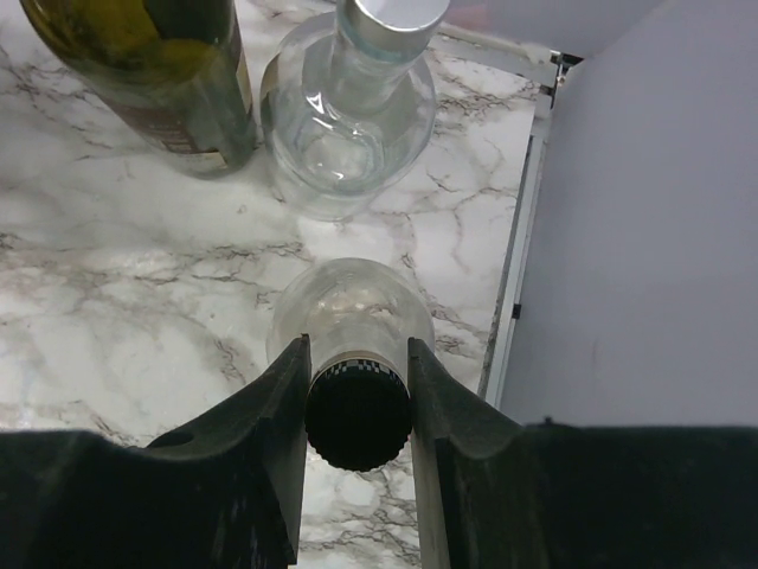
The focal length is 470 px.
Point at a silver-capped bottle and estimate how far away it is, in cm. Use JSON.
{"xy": [348, 103], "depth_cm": 19.9}
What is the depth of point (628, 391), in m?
0.301
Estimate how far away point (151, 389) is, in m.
0.350
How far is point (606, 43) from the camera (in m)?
0.390
